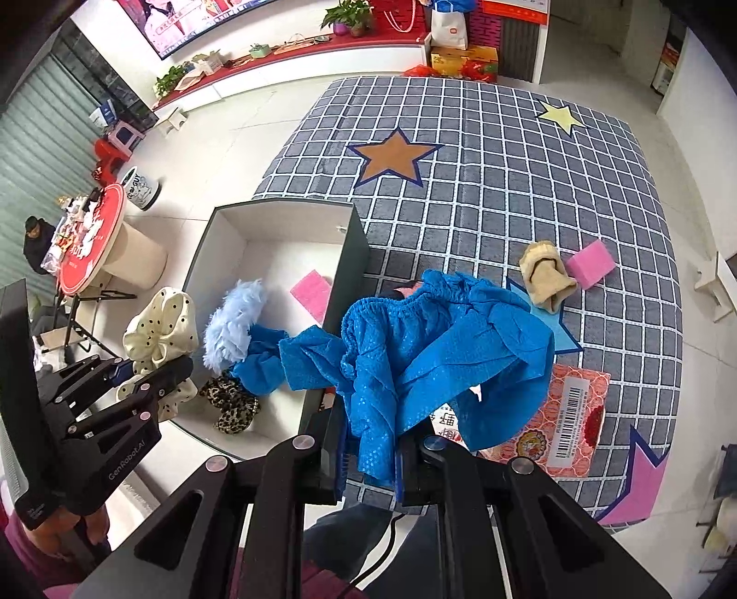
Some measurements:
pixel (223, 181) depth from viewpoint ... 1282 millimeters.
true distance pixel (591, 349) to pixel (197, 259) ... 513 millimeters.
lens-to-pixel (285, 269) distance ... 383 millimeters.
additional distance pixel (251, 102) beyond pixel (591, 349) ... 1234 millimeters.
